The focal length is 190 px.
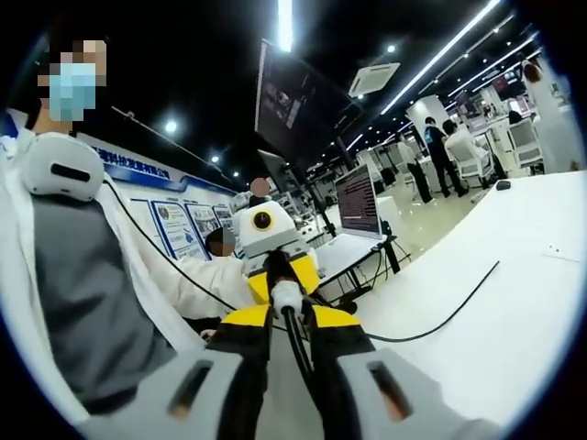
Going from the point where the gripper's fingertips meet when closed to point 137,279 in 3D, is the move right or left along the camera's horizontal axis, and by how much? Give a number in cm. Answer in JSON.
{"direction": "left", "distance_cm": 23.6}

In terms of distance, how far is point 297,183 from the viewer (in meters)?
1.70

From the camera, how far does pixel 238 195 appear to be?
462.0cm

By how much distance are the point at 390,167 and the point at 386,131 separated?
115.0cm

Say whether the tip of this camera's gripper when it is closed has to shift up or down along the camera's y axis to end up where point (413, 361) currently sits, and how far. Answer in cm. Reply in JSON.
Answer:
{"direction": "down", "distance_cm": 20.9}

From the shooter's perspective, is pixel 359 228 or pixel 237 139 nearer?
pixel 359 228

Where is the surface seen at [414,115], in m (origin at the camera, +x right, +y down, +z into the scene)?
(3.807, -3.321, 4.575)

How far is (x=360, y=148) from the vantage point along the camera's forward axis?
544.8 centimetres

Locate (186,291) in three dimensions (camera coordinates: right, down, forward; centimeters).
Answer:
(-21.5, 14.1, 32.7)

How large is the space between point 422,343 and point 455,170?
3.52m

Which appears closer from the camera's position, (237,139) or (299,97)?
(299,97)

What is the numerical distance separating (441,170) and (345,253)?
3.40 meters

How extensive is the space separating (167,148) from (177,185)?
741mm

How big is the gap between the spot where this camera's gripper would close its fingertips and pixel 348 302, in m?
0.50

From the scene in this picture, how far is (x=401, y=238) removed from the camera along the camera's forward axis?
79.40 inches

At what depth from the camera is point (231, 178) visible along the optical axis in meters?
4.63

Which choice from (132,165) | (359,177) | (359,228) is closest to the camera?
(359,177)

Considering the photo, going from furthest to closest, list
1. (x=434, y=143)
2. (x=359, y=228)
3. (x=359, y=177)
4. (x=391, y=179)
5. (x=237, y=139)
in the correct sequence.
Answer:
(x=391, y=179)
(x=237, y=139)
(x=434, y=143)
(x=359, y=228)
(x=359, y=177)

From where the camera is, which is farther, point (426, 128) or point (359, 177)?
point (426, 128)

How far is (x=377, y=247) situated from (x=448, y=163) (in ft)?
10.48

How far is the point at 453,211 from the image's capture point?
2.20 meters

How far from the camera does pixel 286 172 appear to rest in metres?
1.61

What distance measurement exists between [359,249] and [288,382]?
1.469 feet

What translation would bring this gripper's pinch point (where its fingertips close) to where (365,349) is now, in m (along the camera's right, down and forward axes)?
(0.023, -0.013, -0.067)

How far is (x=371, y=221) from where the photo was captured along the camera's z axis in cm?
59.7

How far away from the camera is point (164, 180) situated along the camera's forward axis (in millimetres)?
2268

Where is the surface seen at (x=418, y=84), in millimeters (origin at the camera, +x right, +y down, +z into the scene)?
(3501, -3817, 3532)
